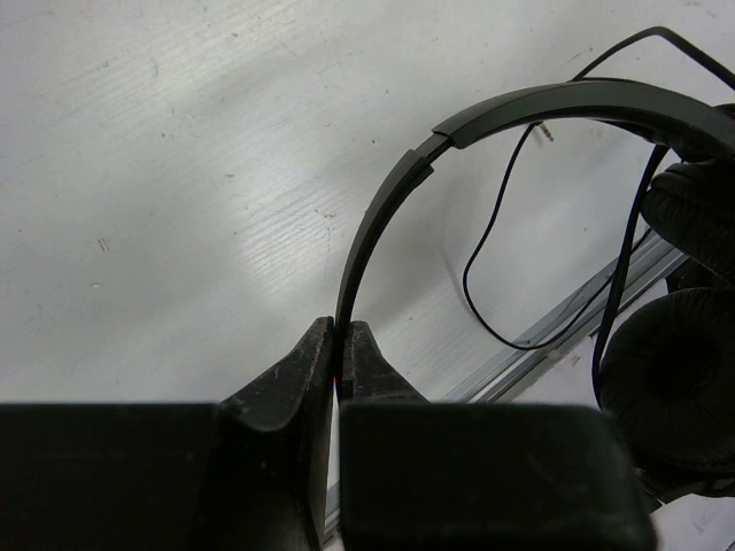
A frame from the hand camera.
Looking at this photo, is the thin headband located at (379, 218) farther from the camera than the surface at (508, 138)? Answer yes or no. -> No.
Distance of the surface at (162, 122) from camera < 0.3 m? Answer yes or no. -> Yes.
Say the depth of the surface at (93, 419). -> Estimated at 3.4 cm.
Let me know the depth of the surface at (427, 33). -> I'd estimate 24.7 cm.
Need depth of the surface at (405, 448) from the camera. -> 3.3 cm or so.
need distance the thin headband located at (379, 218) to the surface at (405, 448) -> That's roughly 8.7 cm.
